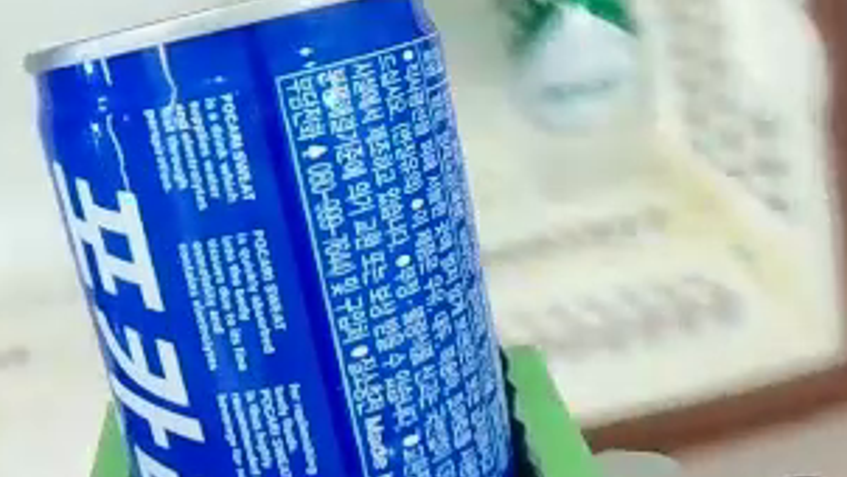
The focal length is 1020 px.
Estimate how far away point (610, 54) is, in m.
0.355
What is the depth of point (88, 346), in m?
0.394
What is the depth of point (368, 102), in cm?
11.1
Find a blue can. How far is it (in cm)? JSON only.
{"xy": [256, 161], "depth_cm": 10.7}
